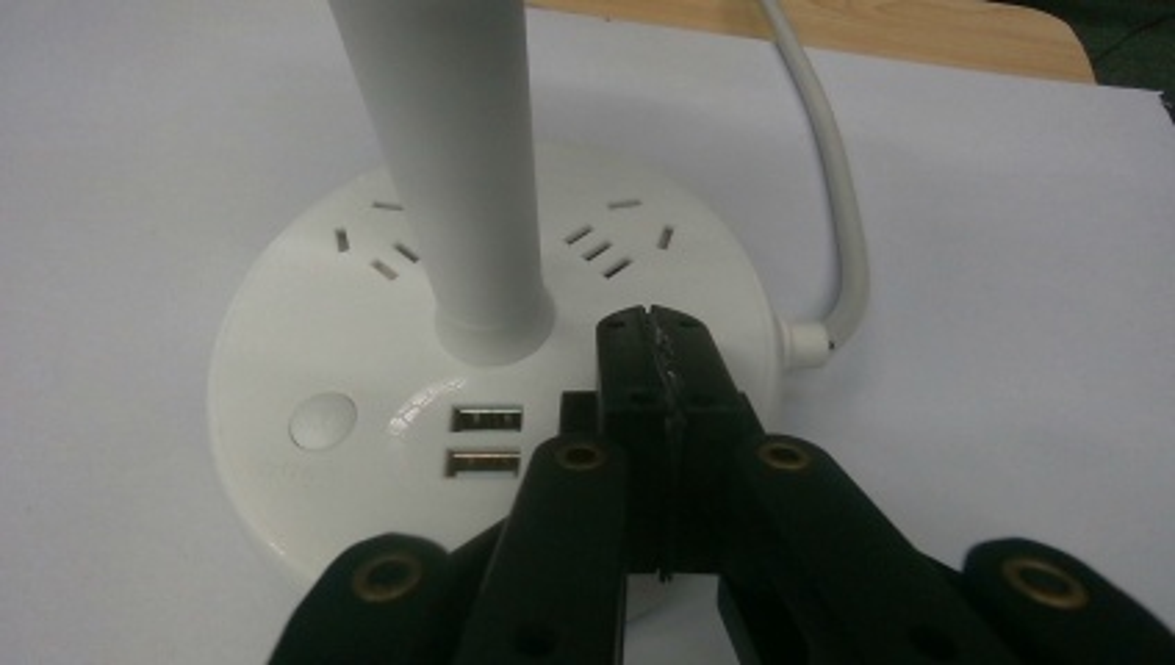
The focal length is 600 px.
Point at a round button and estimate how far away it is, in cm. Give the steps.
Pixel: (322, 419)
Edges: (289, 422), (356, 422)
Size in the image = 356 - 289 = 67 px
True size ≈ 1.3 cm
Distance from the camera = focal length * true size / size in the image = 600 * 1.3 / 67 = 11.6 cm
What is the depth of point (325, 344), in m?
0.121
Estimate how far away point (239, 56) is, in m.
0.229
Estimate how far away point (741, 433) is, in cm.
7.8
